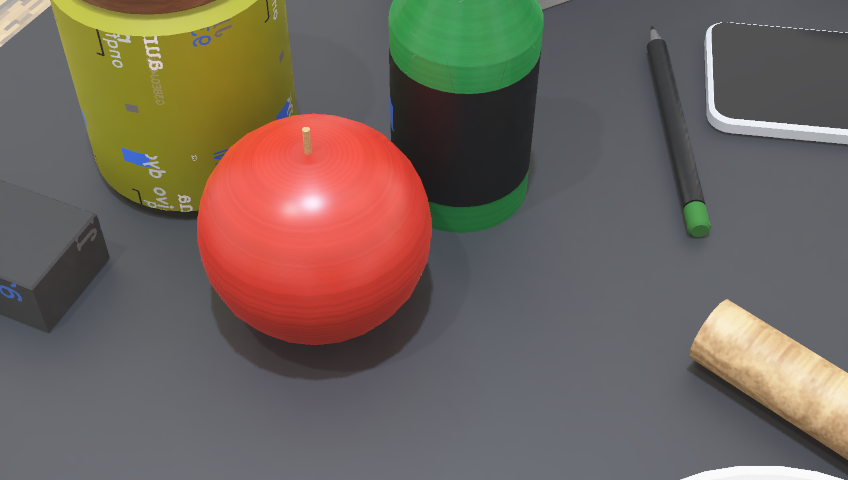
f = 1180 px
Q: Camera-to-point at (761, 237) range?
A: Close to 47 cm.
Q: Estimate how far from the lens the pen near (678, 137) is.
A: The depth is 49 cm.
Q: Checking: how far is the point at (834, 314) from my camera right now?
A: 44 cm from the camera.
Q: From the camera, how far is the point at (64, 287)?
A: Close to 43 cm.
